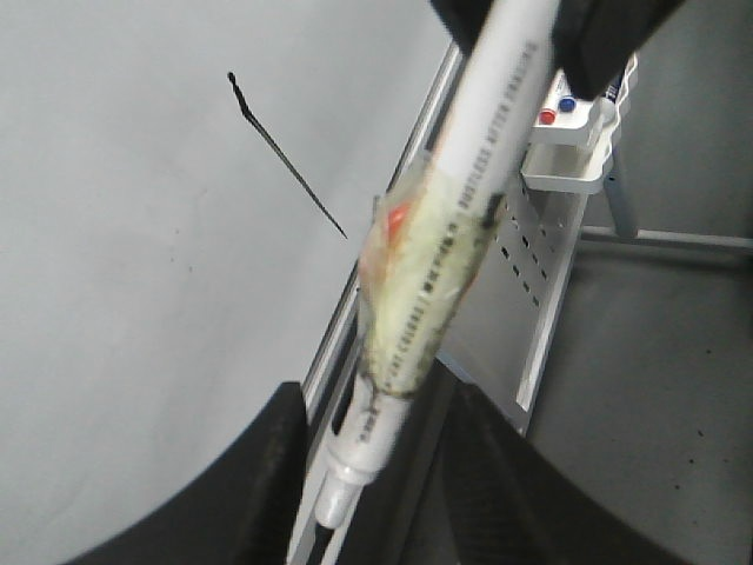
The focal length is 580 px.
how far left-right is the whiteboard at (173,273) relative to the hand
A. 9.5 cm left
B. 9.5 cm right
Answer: A.
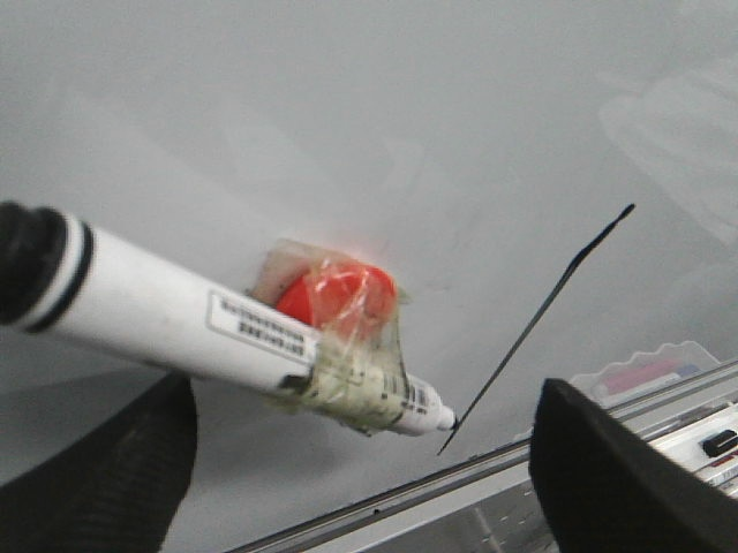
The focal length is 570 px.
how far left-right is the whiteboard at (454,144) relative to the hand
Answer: 1.8 cm right.
